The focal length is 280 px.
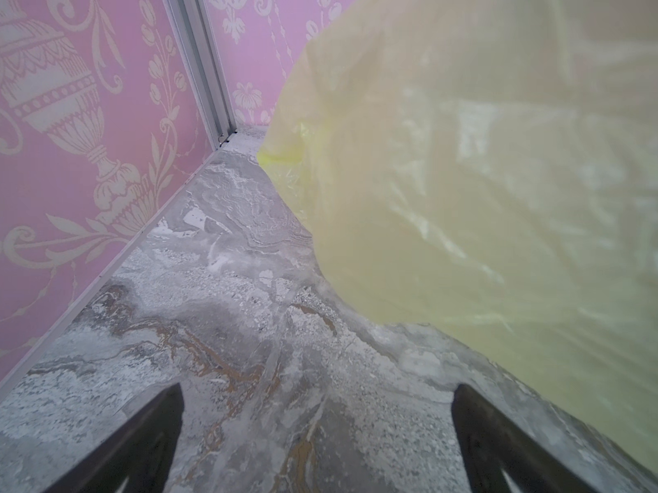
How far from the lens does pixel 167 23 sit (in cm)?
34.0

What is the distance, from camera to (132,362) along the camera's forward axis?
17.7 centimetres

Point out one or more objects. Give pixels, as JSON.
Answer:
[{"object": "bag", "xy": [502, 192]}]

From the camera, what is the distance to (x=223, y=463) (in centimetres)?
14.1

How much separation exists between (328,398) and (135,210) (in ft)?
1.027

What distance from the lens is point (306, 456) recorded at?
0.142 meters

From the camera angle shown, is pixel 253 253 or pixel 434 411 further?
pixel 253 253

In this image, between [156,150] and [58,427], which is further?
[156,150]

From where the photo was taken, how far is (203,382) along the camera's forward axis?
168 millimetres

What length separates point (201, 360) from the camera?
0.581 ft

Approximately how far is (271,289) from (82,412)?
0.424 feet

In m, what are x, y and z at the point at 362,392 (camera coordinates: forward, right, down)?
(0.162, 0.019, 0.079)

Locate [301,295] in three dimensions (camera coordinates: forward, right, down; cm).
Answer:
(20.8, -2.1, 3.4)

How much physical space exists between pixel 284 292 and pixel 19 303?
230 mm

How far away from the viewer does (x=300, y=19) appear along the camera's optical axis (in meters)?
0.351

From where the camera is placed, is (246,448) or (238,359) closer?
(246,448)

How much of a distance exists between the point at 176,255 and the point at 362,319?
169 millimetres

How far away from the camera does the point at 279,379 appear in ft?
0.551
